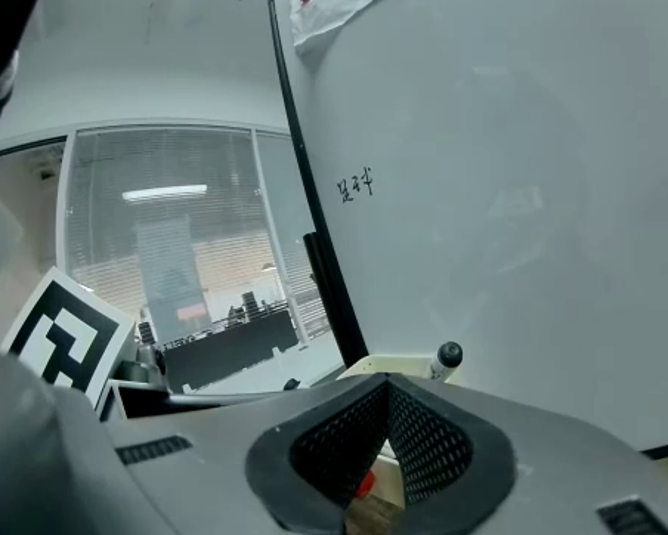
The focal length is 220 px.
which is deeper pixel [280, 104] or pixel [414, 92]
(A) pixel [414, 92] (B) pixel [280, 104]
Answer:
B
Which of these is closer to the viewer: pixel [402, 393] or pixel [331, 337]?
(A) pixel [331, 337] (B) pixel [402, 393]
Answer:
B
I need the depth offset of pixel [201, 158] relative to pixel [557, 164], please.
(A) 60.2cm (B) 529.2cm (C) 256.4cm (D) 124.2cm
Answer:
D
what depth is pixel [578, 170] at
(A) 17.0cm (B) 3.9cm (C) 35.4cm (D) 8.2cm
Answer:
D
Give the 3D distance separating pixel [414, 92] and pixel [578, 170].
(A) 14.6cm (B) 27.4cm (C) 51.6cm (D) 96.9cm
Answer:
A
